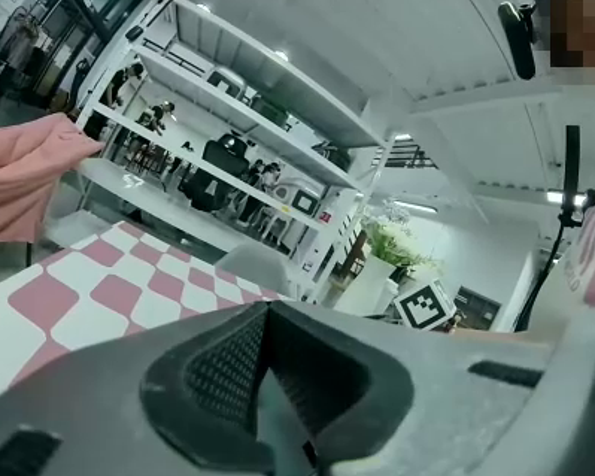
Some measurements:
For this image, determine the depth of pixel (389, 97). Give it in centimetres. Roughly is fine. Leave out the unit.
220

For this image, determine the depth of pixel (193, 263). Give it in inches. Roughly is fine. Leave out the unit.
21

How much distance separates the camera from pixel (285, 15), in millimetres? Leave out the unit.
1530

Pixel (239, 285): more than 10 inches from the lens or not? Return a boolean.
true

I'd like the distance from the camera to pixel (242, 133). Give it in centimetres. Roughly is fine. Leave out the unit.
174

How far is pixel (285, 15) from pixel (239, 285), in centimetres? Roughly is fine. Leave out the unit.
244

